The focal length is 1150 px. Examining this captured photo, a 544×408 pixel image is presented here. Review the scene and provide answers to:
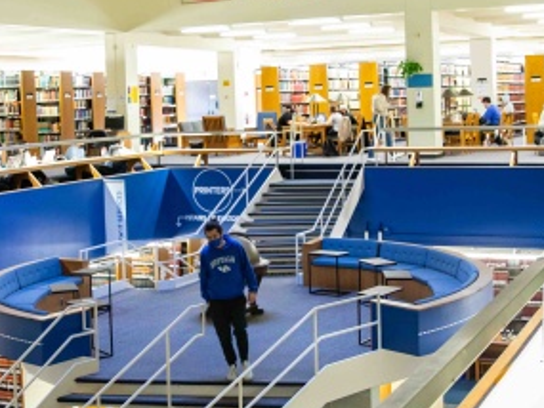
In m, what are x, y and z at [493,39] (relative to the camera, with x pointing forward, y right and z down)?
(24.28, 4.54, -3.40)

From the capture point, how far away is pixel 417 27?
64.9ft

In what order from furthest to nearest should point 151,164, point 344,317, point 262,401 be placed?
point 151,164 → point 344,317 → point 262,401

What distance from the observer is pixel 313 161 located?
1951 cm

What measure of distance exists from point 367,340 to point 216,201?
7.36m

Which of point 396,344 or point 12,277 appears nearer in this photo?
point 396,344

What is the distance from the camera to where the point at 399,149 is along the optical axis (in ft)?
56.6

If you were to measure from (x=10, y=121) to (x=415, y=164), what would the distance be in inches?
392

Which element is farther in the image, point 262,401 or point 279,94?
point 279,94

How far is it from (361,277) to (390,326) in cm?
306

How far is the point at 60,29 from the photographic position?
20.3 m

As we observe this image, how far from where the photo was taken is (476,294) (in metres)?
11.8

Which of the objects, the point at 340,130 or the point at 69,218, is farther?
the point at 340,130

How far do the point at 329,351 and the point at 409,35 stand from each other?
9.77m

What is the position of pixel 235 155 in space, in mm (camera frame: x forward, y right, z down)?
(21169, -671, -896)

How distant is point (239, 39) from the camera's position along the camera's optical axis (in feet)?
82.6

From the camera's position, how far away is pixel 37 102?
80.8 ft

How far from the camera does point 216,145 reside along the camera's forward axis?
22809 mm

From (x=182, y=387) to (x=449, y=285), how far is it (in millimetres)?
4321

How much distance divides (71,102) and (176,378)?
616 inches

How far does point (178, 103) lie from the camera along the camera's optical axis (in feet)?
99.5

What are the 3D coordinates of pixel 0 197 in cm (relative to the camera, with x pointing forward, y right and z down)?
(1423, -341, -9)

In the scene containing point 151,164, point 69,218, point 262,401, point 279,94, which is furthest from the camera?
point 279,94
